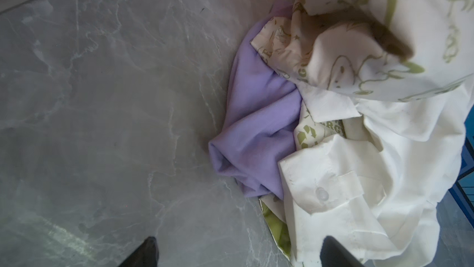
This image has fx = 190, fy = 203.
fingertips to the cloth at (254, 142) along approach axis: 0.10 m
the cloth at (254, 142) side relative to gripper (left/right): Right
